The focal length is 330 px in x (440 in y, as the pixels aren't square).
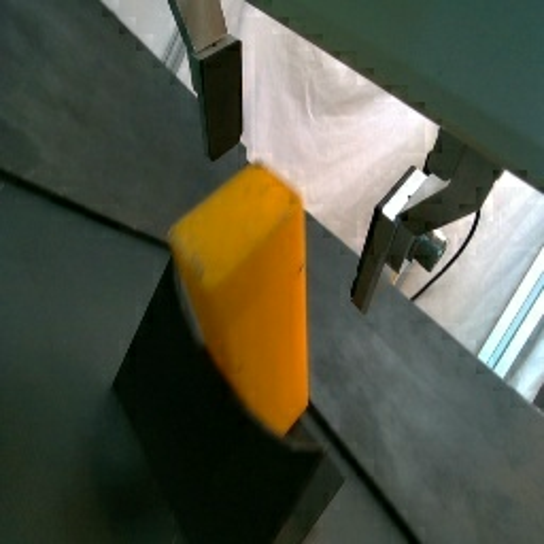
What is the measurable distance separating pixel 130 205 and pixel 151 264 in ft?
0.220

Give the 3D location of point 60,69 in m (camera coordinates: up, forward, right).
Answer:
(0.165, 0.352, -0.219)

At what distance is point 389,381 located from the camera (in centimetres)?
39.3

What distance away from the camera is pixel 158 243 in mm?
452

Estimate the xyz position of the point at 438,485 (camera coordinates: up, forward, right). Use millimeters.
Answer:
(-159, 330, 173)

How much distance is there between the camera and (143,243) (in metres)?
0.429

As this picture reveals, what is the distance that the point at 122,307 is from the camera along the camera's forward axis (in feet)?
0.927

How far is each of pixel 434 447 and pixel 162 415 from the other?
11.82 inches

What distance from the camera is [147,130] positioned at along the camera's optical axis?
44.5 cm

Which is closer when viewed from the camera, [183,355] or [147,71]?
[183,355]

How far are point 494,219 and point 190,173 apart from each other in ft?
1.562

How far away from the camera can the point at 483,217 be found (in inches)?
20.62

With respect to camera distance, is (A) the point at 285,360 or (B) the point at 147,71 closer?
(A) the point at 285,360

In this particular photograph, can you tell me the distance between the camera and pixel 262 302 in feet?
0.476

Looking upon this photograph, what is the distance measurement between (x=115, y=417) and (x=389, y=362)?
1.059ft

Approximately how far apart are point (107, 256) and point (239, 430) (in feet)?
0.783

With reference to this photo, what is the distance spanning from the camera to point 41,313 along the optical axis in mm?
211

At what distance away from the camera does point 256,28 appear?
84.7 centimetres

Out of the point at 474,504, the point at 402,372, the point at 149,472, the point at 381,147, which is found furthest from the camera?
the point at 381,147

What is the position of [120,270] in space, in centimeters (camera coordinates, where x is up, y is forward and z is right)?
(0.2, 32.8, -14.4)

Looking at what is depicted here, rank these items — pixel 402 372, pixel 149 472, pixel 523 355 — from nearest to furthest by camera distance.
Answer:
pixel 149 472
pixel 402 372
pixel 523 355

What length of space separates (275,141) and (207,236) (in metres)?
0.685

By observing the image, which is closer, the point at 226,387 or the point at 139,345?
the point at 226,387
